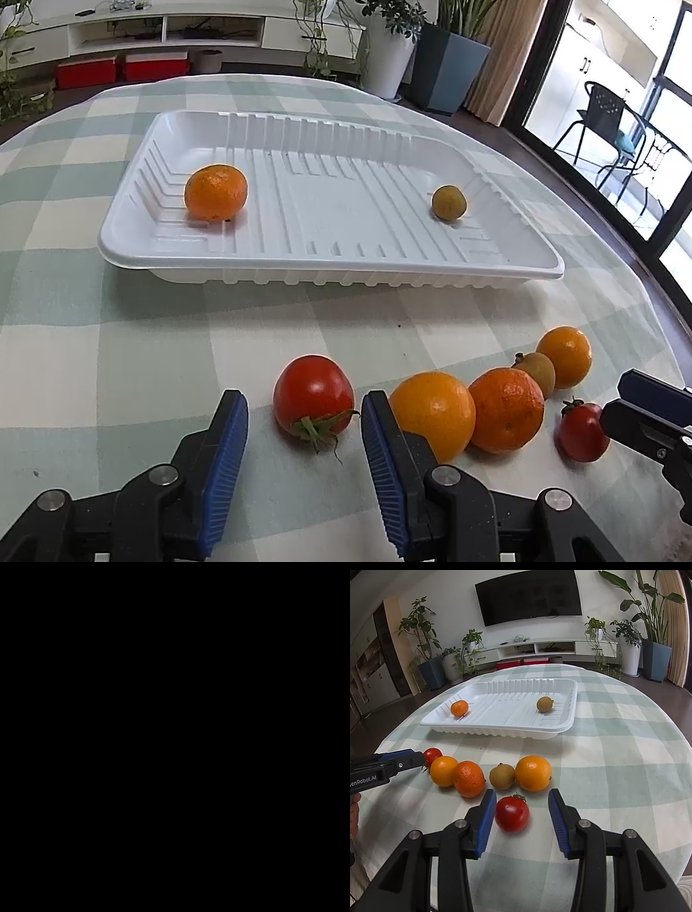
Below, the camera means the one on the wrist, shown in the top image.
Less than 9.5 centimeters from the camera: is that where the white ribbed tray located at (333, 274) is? no
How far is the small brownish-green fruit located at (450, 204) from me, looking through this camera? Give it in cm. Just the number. 29
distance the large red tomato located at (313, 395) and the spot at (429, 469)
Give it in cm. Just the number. 7
